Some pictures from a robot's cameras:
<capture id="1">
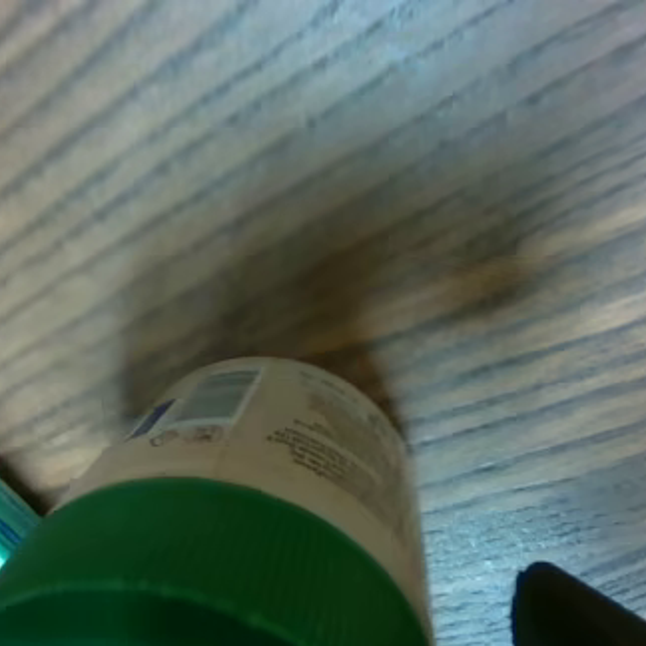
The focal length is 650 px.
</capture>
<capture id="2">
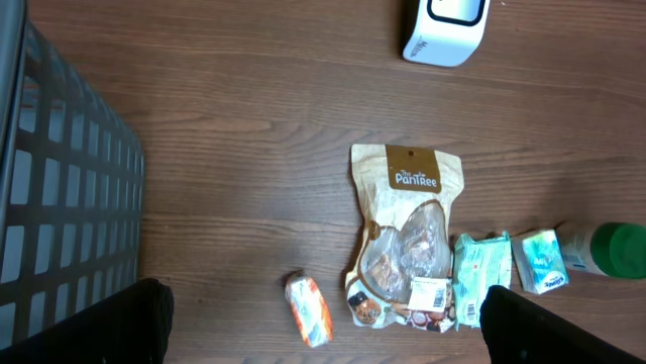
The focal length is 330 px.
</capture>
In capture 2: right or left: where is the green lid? Right
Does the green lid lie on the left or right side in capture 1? Left
